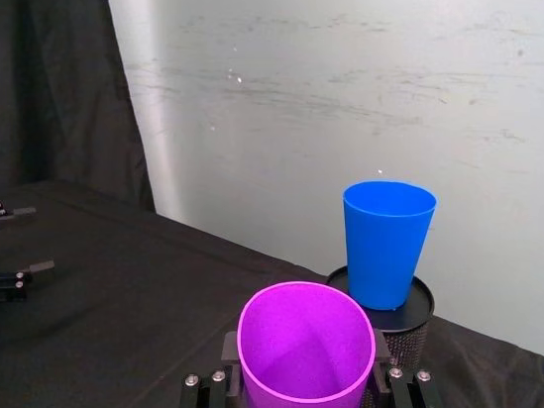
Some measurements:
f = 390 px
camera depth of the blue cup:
25.4 cm
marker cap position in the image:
Marker cap not found
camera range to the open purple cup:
17.1 cm
